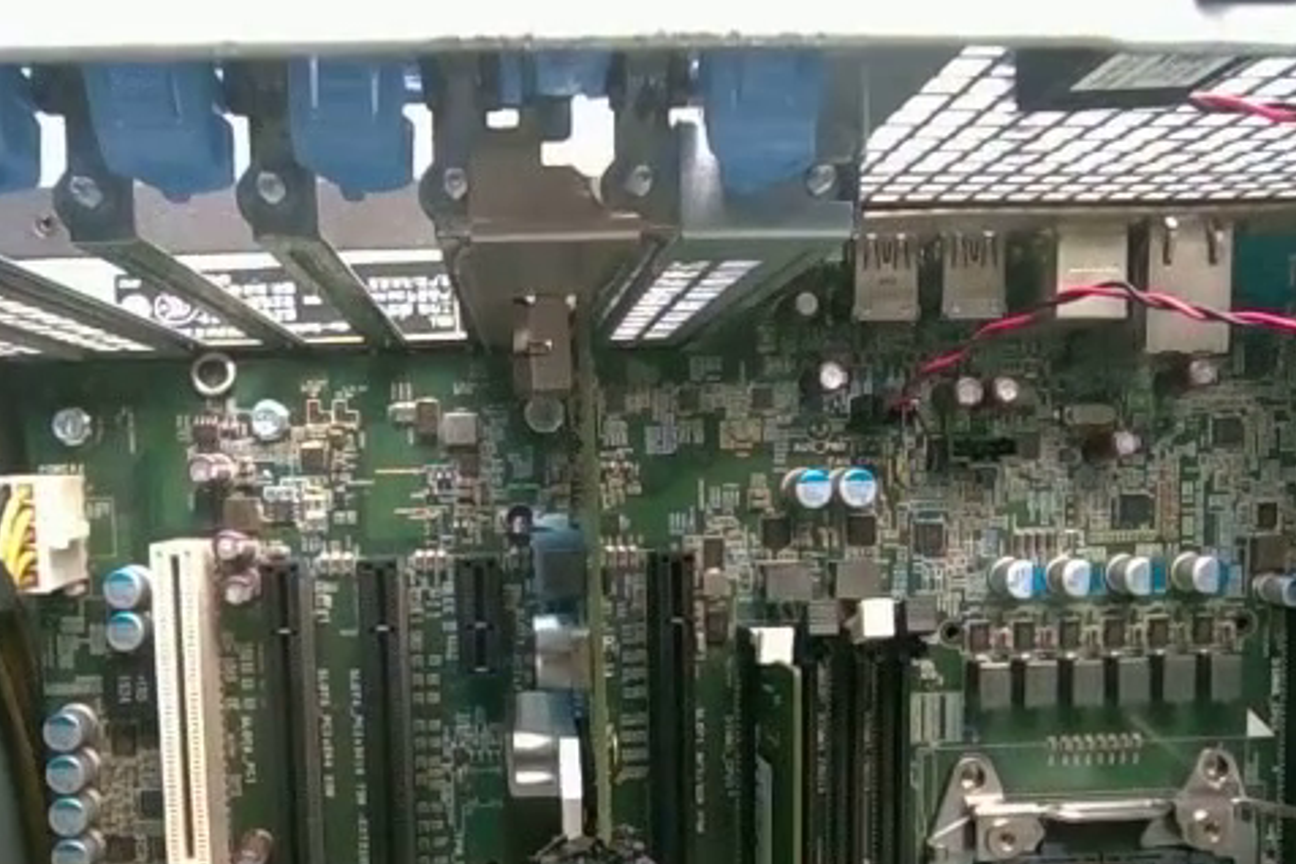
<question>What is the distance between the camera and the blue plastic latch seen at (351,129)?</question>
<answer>10.6 centimeters.</answer>
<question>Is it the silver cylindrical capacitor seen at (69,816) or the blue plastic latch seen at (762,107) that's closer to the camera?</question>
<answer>The blue plastic latch.</answer>
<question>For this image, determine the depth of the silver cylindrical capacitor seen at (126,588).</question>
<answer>22.2 centimeters.</answer>
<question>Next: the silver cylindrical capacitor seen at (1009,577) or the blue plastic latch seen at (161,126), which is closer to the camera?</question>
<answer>The blue plastic latch.</answer>
